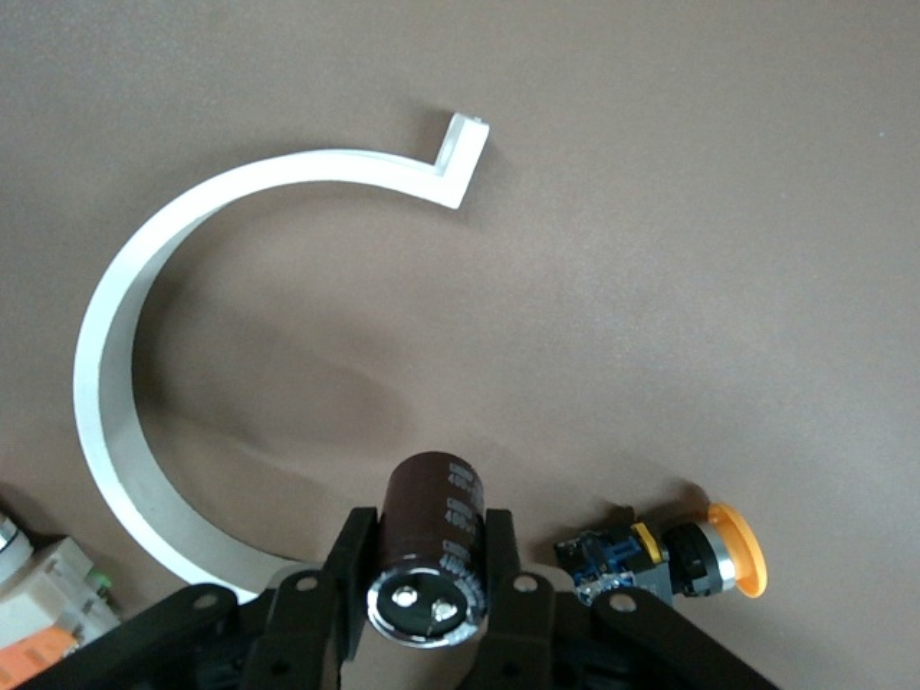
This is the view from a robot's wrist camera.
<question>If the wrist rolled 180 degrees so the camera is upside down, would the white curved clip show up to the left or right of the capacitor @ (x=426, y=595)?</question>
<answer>Right.</answer>
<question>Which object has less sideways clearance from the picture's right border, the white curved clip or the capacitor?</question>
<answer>The capacitor.</answer>
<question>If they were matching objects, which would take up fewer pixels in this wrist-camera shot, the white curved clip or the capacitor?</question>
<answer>The white curved clip.</answer>
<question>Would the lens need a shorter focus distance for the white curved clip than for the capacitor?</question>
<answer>No.</answer>
